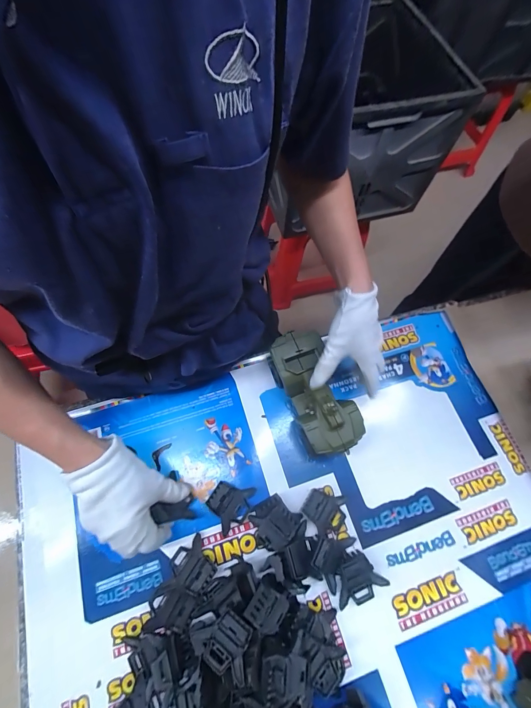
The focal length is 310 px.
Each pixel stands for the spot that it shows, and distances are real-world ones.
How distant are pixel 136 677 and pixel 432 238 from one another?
1.80 m

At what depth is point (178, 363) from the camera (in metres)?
0.37

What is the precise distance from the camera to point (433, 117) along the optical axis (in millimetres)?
703

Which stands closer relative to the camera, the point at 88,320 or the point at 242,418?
the point at 88,320

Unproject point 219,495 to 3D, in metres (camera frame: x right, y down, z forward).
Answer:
(-0.063, 0.192, 0.427)

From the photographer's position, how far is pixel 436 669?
381mm

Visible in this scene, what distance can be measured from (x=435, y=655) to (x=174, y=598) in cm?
32.8

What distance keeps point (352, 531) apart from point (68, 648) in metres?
0.37

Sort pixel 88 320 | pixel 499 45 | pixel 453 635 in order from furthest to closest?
1. pixel 499 45
2. pixel 453 635
3. pixel 88 320

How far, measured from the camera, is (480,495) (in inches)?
17.84

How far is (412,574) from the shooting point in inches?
16.37

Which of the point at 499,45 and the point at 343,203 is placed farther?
the point at 499,45

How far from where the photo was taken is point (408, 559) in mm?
423

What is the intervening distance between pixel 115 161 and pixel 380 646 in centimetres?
55.4

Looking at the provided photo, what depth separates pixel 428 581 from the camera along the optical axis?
1.354ft

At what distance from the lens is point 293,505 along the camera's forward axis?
1.434 ft

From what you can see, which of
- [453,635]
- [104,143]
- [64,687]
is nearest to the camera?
[104,143]

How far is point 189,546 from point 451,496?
1.226 ft

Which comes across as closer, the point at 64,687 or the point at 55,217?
the point at 55,217

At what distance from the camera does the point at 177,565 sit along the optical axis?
0.41m

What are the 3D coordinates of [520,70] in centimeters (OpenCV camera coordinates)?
(94.7, -105.6, 117.0)

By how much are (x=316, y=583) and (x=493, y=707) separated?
9.43 inches

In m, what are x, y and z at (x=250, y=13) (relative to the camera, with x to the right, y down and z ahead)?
(-0.007, -0.162, 0.150)
